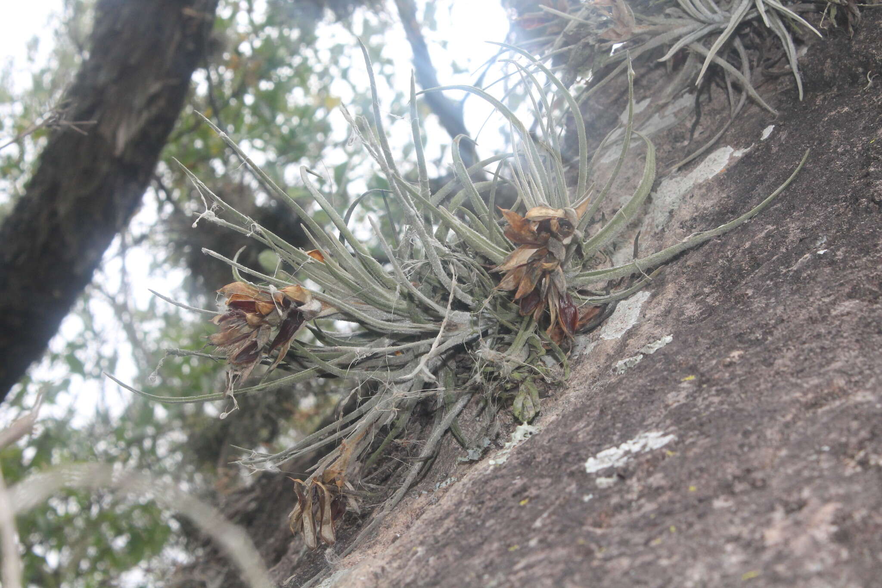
Q1. Guess how far the narrow strap-shaped leaf located at [681, 245] is from the lens.
[A] 57 centimetres
[B] 401 centimetres
[C] 209 centimetres
[D] 109 centimetres
A1. [A] 57 centimetres

Q2. Whats the length of the small twig located at [436, 338]
[A] 6 centimetres
[B] 20 centimetres
[C] 3 centimetres
[D] 11 centimetres
A2. [A] 6 centimetres

Q3. What's the depth to the small twig located at [436, 338]?
[A] 102 centimetres
[B] 50 centimetres
[C] 24 centimetres
[D] 12 centimetres
A3. [B] 50 centimetres

